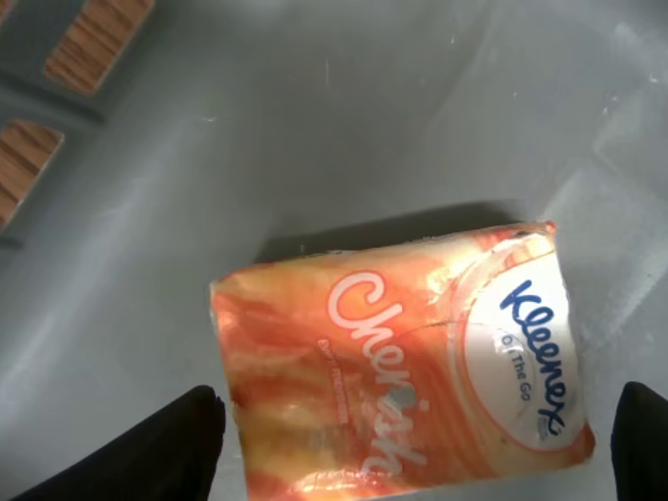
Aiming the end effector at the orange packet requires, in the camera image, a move up.
